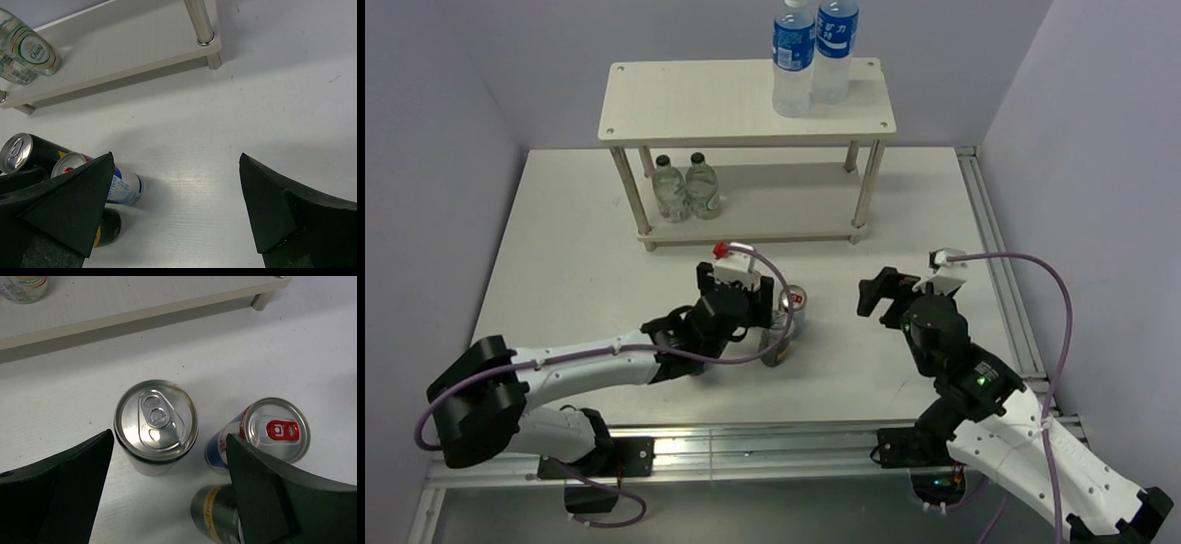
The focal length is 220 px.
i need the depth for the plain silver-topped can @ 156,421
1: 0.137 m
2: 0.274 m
1
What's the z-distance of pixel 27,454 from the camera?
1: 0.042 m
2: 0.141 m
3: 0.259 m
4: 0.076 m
3
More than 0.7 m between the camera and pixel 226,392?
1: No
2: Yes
1
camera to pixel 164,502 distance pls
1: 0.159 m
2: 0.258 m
2
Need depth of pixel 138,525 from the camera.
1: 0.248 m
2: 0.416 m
1
